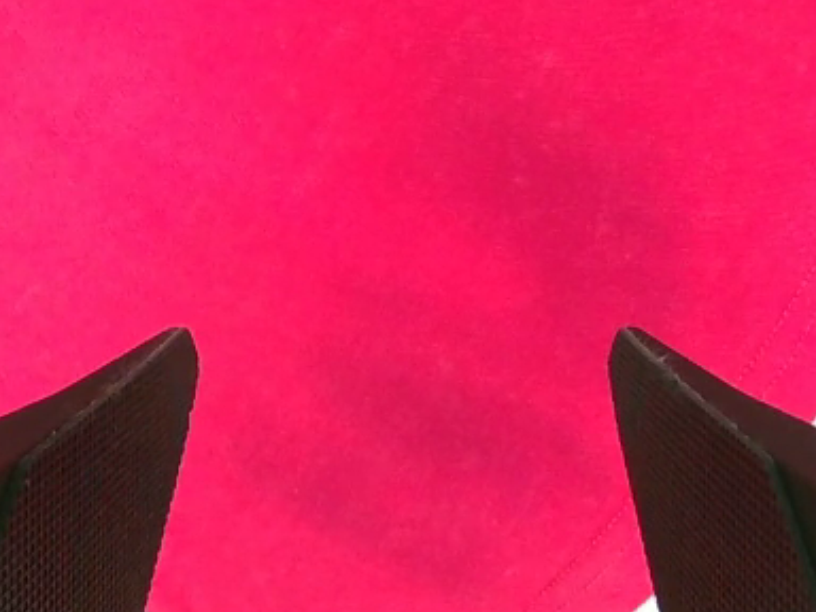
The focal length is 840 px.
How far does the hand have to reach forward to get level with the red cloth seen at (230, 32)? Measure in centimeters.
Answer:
10.4
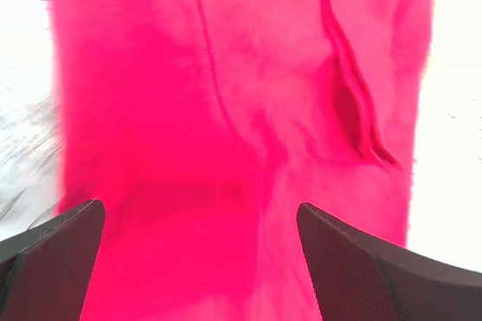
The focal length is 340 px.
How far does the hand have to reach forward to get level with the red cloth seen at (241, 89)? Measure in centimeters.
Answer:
7.3
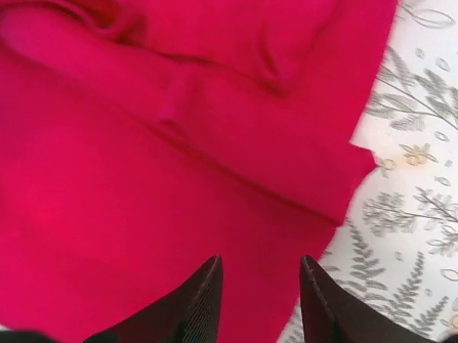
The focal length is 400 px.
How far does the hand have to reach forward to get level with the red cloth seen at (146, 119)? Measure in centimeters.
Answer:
8.9
